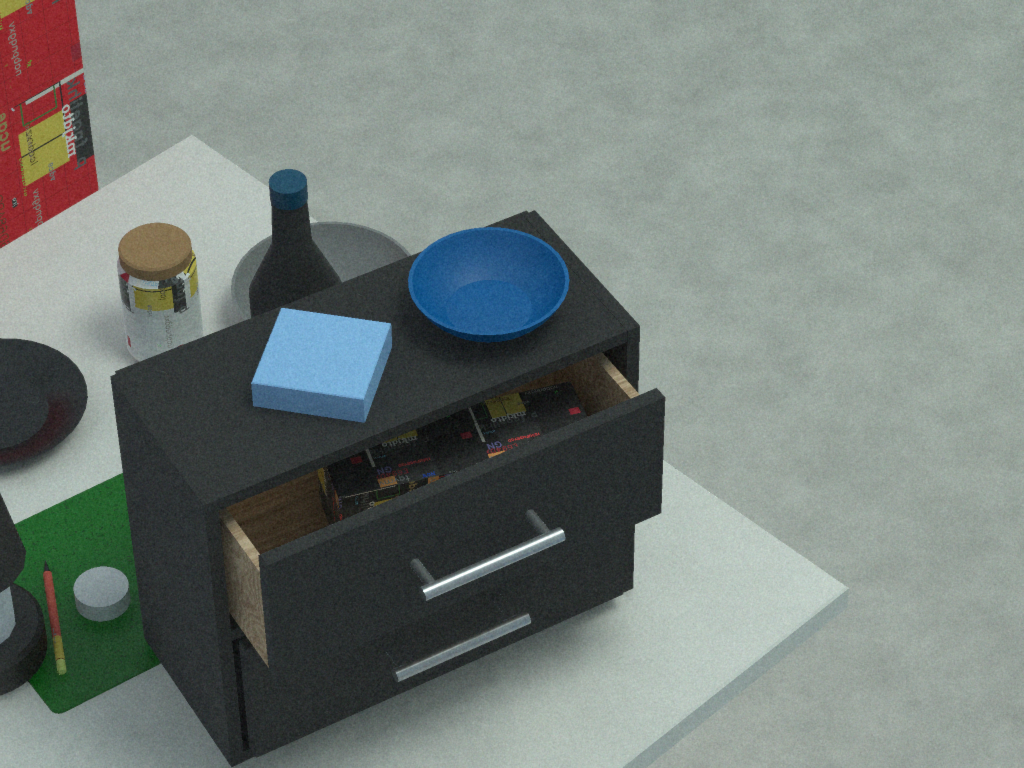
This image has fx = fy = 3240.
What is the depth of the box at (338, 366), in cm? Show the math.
Real span ≈ 8.9 cm
Endpoints: (262, 355), (382, 373)
Span in pixels = sqrt((382 - 262)^2 + (373 - 355)^2) = 121 px
Depth = focal length * real span / span in pixels = 3240 * 8.9 / 121 = 238.3 cm
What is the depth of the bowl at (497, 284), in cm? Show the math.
Real span ≈ 12.0 cm
Endpoints: (408, 284), (568, 284)
Span in pixels = 568 - 408 = 160 px
Depth = focal length * real span / span in pixels = 3240 * 12.0 / 160 = 243.0 cm
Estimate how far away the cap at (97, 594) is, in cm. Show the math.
Real span ≈ 4.4 cm
Endpoints: (74, 594), (129, 594)
Span in pixels = 129 - 74 = 55 px
Depth = focal length * real span / span in pixels = 3240 * 4.4 / 55 = 259.2 cm
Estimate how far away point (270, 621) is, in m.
2.320
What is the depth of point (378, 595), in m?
2.365
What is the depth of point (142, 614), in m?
2.576
